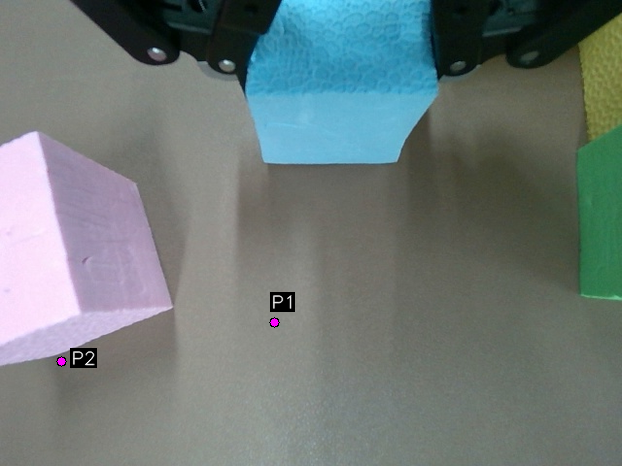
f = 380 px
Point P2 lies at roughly 16.9 cm from the camera.
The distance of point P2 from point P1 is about 10.0 cm.
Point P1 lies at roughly 16.0 cm from the camera.
